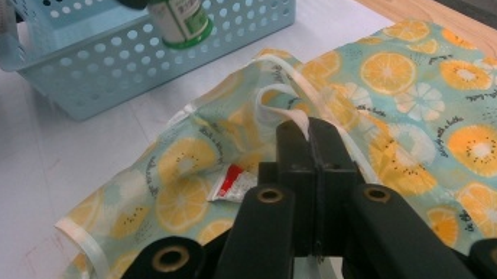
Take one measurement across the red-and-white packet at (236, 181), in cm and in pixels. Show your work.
True size: about 2.6 cm
Opposite edges: (226, 200), (243, 169)
Size in pixels = sqrt((243 - 226)^2 + (200 - 169)^2) = 35 px
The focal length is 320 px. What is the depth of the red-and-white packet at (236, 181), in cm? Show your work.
Distance from the camera = focal length * true size / size in pixels = 320 * 2.6 / 35 = 23.8 cm
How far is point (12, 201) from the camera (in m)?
0.268
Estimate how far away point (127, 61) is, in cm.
29.6
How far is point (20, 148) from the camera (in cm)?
30.3
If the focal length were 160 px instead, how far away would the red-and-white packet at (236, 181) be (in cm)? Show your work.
Distance from the camera = focal length * true size / size in pixels = 160 * 2.6 / 35 = 11.9 cm
